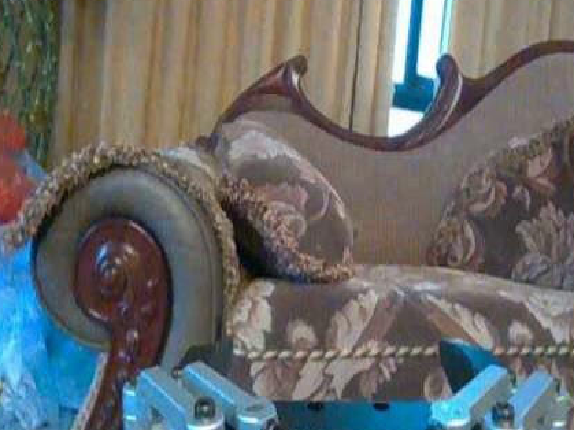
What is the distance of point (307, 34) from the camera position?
6.859 ft

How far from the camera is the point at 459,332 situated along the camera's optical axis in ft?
2.43

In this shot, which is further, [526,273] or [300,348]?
[526,273]

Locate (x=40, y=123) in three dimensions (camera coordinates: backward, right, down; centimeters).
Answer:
(-158.7, -85.7, -23.9)

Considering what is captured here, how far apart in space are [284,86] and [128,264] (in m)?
1.00

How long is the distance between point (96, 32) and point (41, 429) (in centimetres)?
154.8

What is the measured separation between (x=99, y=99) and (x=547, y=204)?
1797mm

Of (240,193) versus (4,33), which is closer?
(240,193)

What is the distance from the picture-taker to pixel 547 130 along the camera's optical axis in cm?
144.3

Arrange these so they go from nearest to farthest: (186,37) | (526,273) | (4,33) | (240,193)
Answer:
(240,193), (526,273), (4,33), (186,37)

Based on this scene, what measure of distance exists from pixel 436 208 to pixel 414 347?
88.9cm

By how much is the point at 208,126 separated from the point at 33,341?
49.67 inches

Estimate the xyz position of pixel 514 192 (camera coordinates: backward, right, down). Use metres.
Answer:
(-1.347, 0.721, -0.053)

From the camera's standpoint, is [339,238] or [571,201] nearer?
[339,238]

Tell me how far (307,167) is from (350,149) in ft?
2.26

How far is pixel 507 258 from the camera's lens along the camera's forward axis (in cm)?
129.4

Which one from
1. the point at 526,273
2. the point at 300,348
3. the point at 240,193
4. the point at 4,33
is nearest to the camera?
the point at 300,348

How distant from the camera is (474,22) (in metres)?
2.14

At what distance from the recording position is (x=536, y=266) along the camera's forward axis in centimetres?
128.9

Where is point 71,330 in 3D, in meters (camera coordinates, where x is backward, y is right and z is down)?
(-0.749, -0.352, 0.143)

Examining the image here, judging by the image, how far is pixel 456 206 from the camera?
4.545ft

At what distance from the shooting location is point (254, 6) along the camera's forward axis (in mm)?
2076

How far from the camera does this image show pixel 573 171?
1377mm
